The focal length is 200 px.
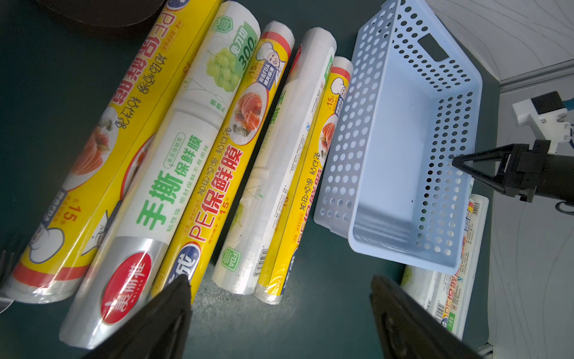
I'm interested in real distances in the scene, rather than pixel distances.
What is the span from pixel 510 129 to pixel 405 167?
1.618ft

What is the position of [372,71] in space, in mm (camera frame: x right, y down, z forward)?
(120, -131, 275)

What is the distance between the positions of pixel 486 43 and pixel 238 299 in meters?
0.801

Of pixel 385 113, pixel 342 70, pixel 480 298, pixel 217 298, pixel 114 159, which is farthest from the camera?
pixel 480 298

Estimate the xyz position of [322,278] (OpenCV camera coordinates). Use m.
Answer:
(0.059, 0.146, 0.304)

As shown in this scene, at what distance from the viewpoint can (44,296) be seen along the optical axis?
0.143 meters

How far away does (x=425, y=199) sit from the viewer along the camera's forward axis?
39.3 cm

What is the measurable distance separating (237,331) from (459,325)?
38.6 cm

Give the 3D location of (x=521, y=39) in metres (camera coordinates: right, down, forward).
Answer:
(0.592, -0.314, 0.499)

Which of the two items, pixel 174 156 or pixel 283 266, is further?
pixel 283 266

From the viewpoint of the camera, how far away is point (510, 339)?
1.763ft

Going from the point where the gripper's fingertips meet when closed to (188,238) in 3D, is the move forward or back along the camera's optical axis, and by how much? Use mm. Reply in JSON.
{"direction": "forward", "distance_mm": 91}

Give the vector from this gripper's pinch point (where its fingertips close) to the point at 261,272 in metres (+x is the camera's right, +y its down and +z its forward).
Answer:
(-0.025, 0.052, 0.131)

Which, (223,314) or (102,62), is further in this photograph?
(223,314)

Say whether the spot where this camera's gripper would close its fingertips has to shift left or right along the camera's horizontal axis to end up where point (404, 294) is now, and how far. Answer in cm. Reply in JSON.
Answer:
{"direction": "right", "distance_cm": 4.9}

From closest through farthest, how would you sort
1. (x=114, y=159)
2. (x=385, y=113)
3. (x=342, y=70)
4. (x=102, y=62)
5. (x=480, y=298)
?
1. (x=114, y=159)
2. (x=102, y=62)
3. (x=342, y=70)
4. (x=385, y=113)
5. (x=480, y=298)

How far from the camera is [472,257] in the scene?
39.6 cm

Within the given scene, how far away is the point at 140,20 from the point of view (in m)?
0.186

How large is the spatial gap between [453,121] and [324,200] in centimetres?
32.4

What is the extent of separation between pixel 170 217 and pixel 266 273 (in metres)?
0.116

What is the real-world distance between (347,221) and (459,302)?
0.308 metres

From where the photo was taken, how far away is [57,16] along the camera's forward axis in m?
0.175

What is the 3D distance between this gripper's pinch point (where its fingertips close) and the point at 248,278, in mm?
123

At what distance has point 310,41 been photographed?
0.813 feet

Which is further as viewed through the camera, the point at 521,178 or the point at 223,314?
the point at 521,178

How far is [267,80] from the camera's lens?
22.3cm

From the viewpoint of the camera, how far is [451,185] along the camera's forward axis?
366mm
